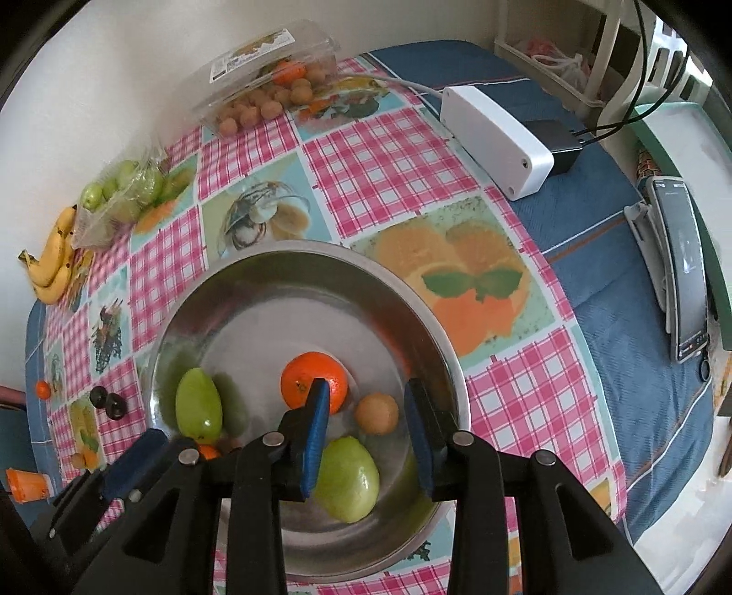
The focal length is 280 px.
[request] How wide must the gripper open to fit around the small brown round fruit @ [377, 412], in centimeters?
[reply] 2.5 cm or so.
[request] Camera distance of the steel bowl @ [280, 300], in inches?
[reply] The depth is 7.7 in.
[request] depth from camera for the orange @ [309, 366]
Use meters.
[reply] About 0.152 m from the camera.
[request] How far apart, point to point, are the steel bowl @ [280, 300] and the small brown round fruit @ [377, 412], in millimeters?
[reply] Around 104 mm, point to point.
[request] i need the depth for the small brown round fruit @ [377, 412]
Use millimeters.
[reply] Somewhere near 152 mm.
